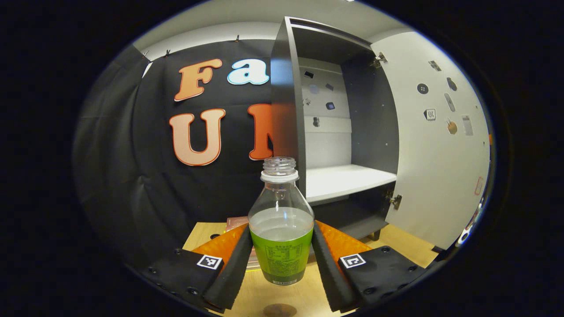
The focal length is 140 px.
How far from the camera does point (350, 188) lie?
293mm

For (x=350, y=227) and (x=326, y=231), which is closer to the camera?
(x=326, y=231)

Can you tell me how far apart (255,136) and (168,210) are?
2.396 ft

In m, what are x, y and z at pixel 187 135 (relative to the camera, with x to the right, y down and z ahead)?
(-0.467, -0.138, 0.579)

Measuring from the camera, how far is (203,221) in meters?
0.66

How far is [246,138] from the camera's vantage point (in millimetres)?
640

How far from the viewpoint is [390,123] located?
1.181ft

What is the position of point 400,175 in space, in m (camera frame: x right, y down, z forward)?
(0.378, 0.053, 0.325)

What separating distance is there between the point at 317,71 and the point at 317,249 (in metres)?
0.72

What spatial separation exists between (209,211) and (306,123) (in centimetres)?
70.7

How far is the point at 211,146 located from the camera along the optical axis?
0.61 metres

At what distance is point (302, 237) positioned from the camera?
0.10 m

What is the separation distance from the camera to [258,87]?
0.61m

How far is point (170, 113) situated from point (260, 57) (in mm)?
609

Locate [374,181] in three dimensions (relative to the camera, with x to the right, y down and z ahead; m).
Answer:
(0.250, 0.065, 0.316)

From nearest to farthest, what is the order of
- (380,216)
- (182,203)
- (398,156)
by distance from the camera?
(398,156), (380,216), (182,203)

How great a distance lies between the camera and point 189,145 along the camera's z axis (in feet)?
1.93

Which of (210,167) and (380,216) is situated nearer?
(380,216)

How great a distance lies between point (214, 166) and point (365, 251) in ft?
2.25

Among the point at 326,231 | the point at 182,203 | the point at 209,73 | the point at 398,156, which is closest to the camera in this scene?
the point at 326,231

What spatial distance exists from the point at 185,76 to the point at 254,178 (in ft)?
2.52

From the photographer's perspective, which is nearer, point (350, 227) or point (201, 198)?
point (350, 227)

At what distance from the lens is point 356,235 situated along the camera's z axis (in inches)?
13.07
